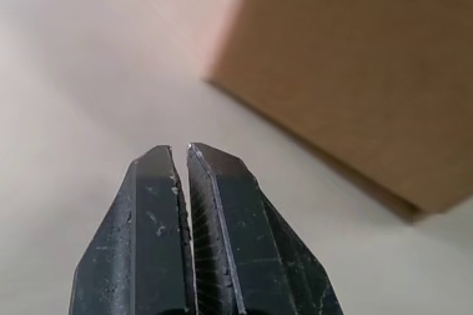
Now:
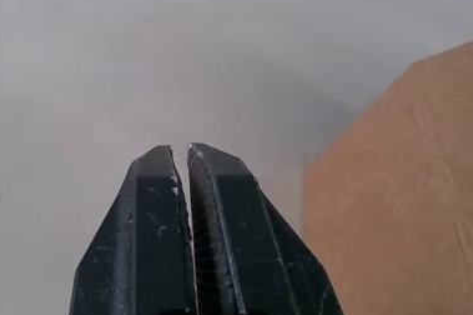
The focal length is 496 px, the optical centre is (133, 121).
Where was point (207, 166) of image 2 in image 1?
on the gripper
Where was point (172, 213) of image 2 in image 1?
on the gripper
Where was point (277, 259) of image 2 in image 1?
on the gripper
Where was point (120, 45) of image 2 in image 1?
out of view
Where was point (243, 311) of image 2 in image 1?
on the gripper
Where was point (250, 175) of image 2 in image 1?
on the gripper
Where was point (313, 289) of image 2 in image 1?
on the gripper
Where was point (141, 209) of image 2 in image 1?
on the gripper
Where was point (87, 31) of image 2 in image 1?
out of view
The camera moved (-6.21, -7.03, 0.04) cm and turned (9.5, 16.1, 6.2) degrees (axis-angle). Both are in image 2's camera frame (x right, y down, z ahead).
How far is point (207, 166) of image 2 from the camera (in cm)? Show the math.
Match in image 1: it moves with the camera, so can't triangulate
Depth: about 8.1 cm
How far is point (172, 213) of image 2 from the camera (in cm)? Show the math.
Match in image 1: it moves with the camera, so can't triangulate
Depth: about 7.0 cm
